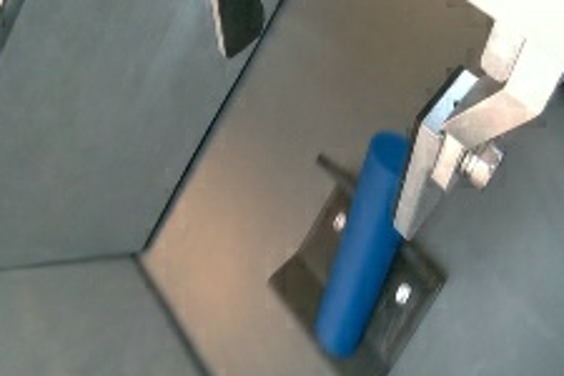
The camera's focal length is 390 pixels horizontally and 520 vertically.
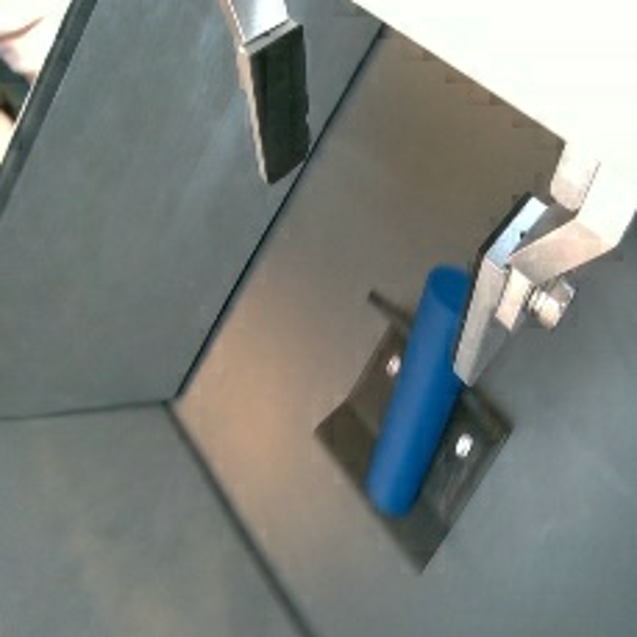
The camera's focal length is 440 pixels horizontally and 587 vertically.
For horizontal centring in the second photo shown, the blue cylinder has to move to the left.
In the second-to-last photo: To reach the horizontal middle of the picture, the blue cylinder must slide left.
